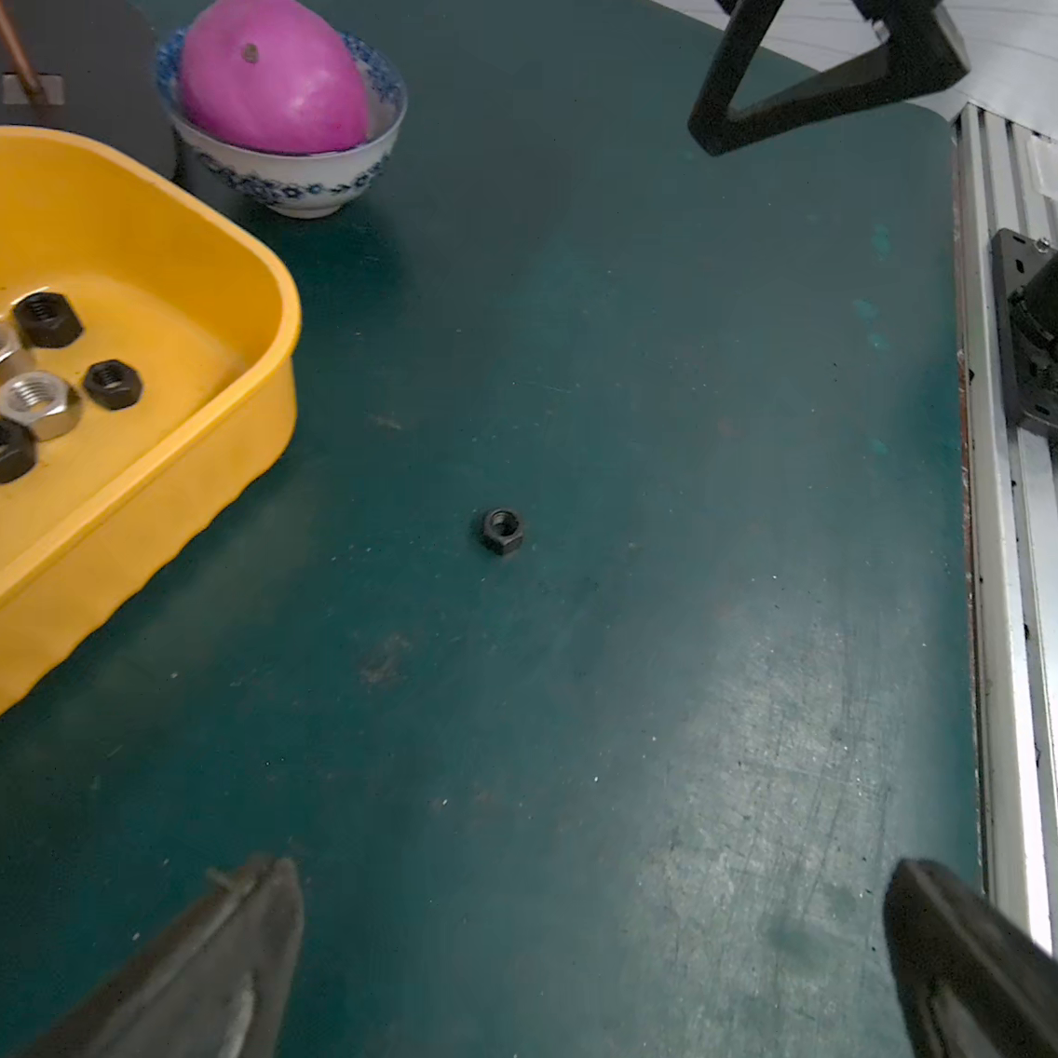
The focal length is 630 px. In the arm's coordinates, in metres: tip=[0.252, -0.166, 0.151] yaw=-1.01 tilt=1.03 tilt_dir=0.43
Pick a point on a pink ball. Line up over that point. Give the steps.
Pink ball: at (270, 75)
Where the gripper would land: (507, 926)
Gap right in the picture ≈ -0.130 m
Gap up in the picture ≈ 0.298 m
Picture right, in the arm's axes = (cos(yaw), sin(yaw)) = (cos(-1.01), sin(-1.01)) = (0.532, -0.847)
Picture up, in the arm's axes = (-sin(yaw), cos(yaw)) = (0.847, 0.532)
Move = gap right × picture right + gap up × picture up = -0.130 × (0.532, -0.847) + 0.298 × (0.847, 0.532) = (0.183, 0.269) m
Target = tip + move = (0.252, -0.166) + (0.183, 0.269) = (0.435, 0.103) m
Length of the move = √(0.183² + 0.269²) = 0.325 m
Lined up already (within 0.02 m)? 0.325 ≥ 0.02, so no
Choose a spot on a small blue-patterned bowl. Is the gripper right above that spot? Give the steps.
Small blue-patterned bowl: at (295, 183)
Where the gripper would land: (507, 926)
Gap right in the picture ≈ -0.124 m
Gap up in the picture ≈ 0.286 m
Picture right, in the arm's axes = (cos(yaw), sin(yaw)) = (cos(-1.01), sin(-1.01)) = (0.532, -0.847)
Picture up, in the arm's axes = (-sin(yaw), cos(yaw)) = (0.847, 0.532)
Move = gap right × picture right + gap up × picture up = -0.124 × (0.532, -0.847) + 0.286 × (0.847, 0.532) = (0.176, 0.257) m
Target = tip + move = (0.252, -0.166) + (0.176, 0.257) = (0.428, 0.091) m
Length of the move = √(0.176² + 0.257²) = 0.311 m
Lined up (within 0.02 m)? 0.311 ≥ 0.02, so no
